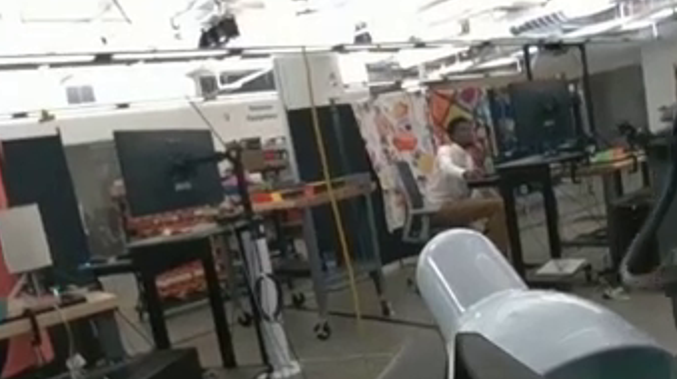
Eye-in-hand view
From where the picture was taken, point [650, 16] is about 201.8 inches away.
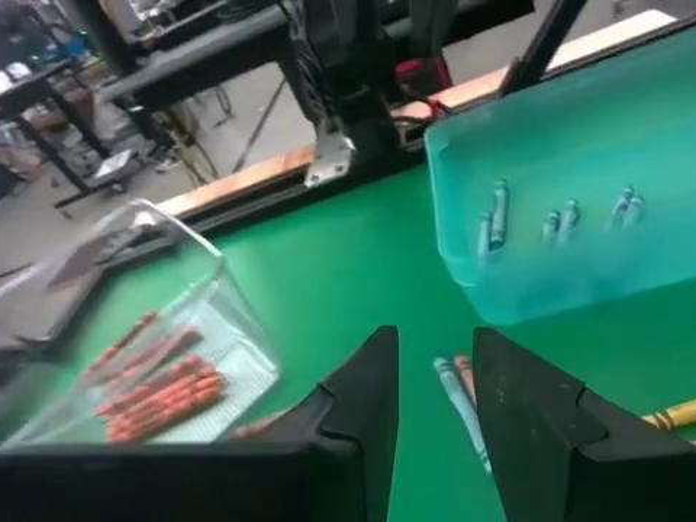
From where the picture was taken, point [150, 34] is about 36.2 inches away.
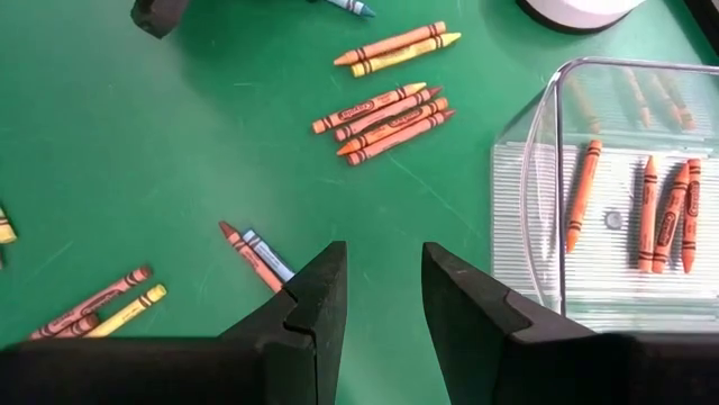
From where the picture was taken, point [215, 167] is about 10.3 inches away.
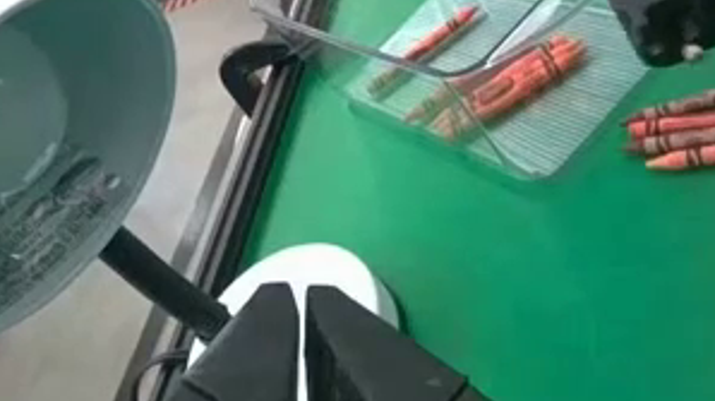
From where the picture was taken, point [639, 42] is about 10.1 inches away.
